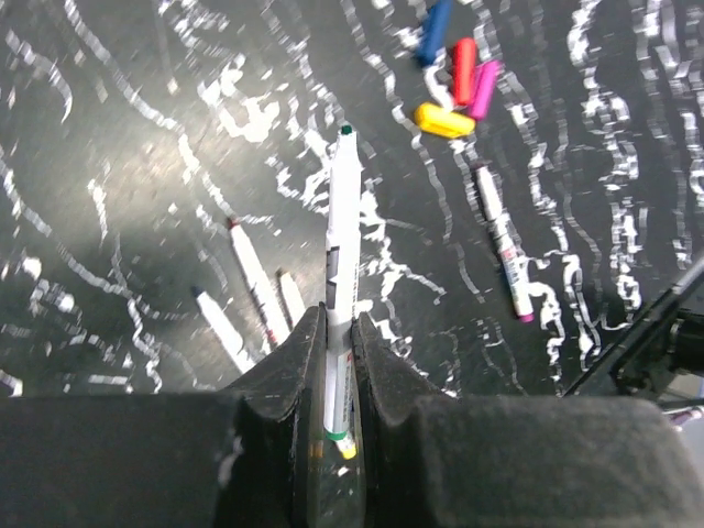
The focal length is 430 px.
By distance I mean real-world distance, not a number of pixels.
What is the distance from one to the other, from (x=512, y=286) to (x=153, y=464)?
33.4 centimetres

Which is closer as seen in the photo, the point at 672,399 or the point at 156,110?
the point at 156,110

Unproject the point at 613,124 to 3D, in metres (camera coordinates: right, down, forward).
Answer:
(0.239, -0.126, 0.380)

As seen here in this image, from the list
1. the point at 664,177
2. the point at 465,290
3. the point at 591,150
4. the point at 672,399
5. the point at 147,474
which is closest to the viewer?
the point at 147,474

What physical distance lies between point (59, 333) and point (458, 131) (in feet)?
0.87

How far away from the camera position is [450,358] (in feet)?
1.05

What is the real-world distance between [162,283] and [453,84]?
0.757ft

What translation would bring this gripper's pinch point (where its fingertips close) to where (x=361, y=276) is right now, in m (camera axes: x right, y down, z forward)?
(0.013, -0.013, 0.131)

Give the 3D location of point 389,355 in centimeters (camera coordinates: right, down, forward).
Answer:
(1.1, 2.1, 10.2)

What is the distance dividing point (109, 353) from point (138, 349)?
0.53 inches

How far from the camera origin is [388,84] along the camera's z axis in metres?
0.28

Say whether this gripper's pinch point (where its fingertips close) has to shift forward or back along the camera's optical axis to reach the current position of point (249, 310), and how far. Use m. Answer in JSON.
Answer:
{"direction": "forward", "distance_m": 0.101}

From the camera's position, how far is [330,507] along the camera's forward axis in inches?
11.23

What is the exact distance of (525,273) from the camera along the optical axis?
347mm

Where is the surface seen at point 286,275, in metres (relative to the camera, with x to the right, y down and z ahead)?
(-0.034, 0.005, 0.253)

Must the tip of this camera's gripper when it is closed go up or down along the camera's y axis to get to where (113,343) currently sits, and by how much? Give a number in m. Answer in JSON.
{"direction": "down", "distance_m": 0.021}

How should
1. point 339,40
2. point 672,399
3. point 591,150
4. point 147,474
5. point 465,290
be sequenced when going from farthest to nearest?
point 672,399 > point 591,150 > point 465,290 > point 339,40 > point 147,474

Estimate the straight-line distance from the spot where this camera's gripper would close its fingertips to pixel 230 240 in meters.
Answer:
0.12

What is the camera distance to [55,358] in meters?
0.21

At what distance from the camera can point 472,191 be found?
0.32 meters

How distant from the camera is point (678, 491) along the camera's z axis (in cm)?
3.0

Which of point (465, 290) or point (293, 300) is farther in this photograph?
point (465, 290)

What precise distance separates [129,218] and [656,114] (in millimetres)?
465

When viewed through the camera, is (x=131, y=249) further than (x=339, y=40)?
No

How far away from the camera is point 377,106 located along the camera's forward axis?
10.83 inches

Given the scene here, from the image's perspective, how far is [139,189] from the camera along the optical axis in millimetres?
219

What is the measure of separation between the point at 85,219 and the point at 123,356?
72 mm
